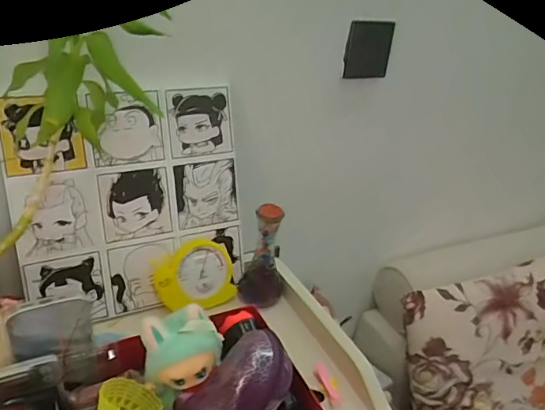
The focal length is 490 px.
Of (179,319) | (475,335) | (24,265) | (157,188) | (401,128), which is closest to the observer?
(179,319)

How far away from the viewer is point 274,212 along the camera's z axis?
2.106ft

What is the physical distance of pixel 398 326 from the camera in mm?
1038

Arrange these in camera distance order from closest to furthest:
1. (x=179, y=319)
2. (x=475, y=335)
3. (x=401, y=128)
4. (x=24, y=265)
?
(x=179, y=319), (x=24, y=265), (x=475, y=335), (x=401, y=128)

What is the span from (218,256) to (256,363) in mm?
274

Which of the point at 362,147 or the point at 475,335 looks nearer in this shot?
the point at 475,335

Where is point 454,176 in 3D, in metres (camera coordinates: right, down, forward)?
(0.494, -0.078, 1.329)

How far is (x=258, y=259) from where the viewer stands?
69.0 cm

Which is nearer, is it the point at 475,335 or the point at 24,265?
the point at 24,265

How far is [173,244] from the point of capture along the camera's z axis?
0.679 meters

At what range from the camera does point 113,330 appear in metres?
0.659

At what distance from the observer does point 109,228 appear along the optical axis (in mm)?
636

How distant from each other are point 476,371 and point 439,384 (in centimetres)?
7.7

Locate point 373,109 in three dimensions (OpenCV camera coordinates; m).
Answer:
(0.290, -0.274, 1.405)

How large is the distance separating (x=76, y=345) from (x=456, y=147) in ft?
3.548

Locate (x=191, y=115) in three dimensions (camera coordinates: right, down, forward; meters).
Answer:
(-0.108, -0.120, 0.659)

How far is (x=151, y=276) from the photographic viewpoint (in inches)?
26.55

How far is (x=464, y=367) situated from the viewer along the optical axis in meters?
0.919

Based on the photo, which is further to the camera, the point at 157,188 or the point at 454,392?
the point at 454,392

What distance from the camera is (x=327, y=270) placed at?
45.94 inches

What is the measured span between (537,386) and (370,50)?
2.508ft

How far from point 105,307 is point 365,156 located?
1.028 m

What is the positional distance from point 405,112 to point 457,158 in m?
0.189
